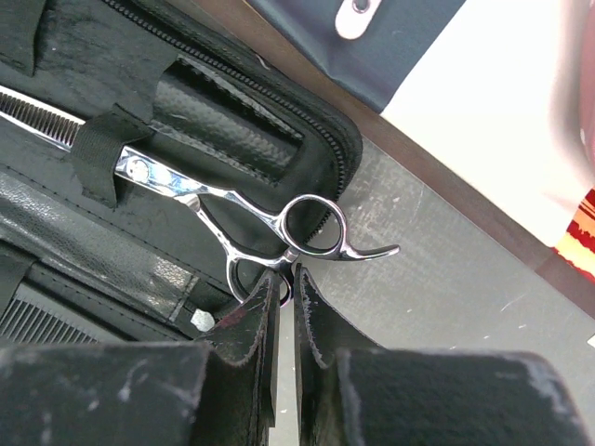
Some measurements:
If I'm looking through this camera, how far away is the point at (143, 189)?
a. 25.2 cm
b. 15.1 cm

b

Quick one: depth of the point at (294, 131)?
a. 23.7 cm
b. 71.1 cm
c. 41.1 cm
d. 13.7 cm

d

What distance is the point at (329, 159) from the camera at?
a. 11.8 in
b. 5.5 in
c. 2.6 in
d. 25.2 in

b

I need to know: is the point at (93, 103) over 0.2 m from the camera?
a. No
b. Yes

a

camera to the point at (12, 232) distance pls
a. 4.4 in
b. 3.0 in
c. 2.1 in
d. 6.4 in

d

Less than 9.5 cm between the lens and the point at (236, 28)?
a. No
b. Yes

a

